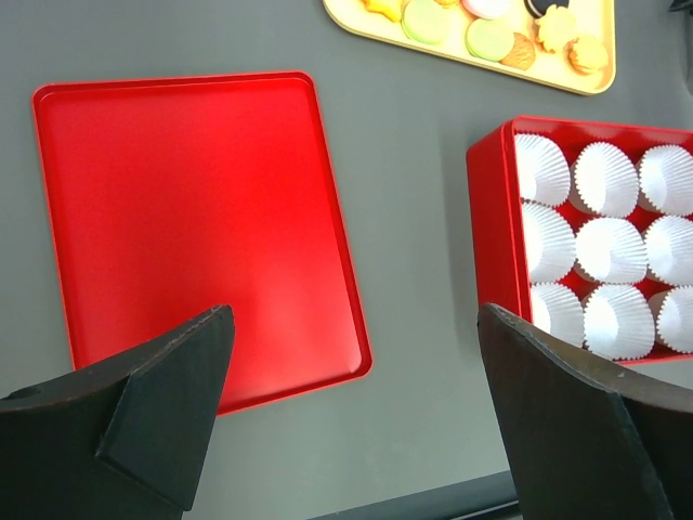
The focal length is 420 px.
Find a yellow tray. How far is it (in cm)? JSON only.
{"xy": [552, 69], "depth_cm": 41.9}
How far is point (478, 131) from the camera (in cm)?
38.8
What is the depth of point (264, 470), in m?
0.300
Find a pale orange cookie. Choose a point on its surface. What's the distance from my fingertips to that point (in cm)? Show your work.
Where the fingertips would meet: pixel (354, 315), depth ≈ 14.9 cm
Pale orange cookie: pixel (588, 54), depth ≈ 41.5 cm
Ahead = object depth - fingertip depth = 41.5 - 14.9 = 26.6 cm
Right of the fingertips ≈ 23.4 cm
Down from the fingertips ≈ -22.4 cm
Straight-line distance = √(ahead² + right² + down²) = √(26.6² + 23.4² + (-22.4)²) = 41.9 cm
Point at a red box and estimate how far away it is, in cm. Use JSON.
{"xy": [492, 172], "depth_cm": 34.6}
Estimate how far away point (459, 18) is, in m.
0.396
